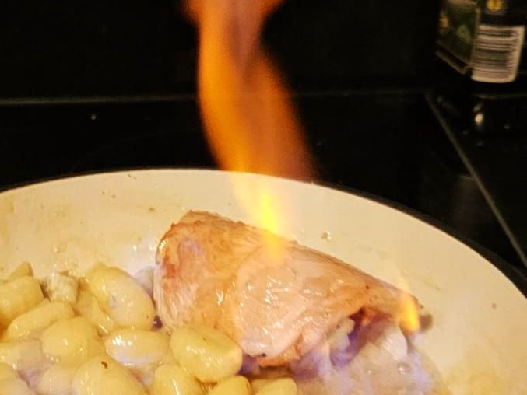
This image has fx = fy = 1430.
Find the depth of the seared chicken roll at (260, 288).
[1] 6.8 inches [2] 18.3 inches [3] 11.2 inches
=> 2
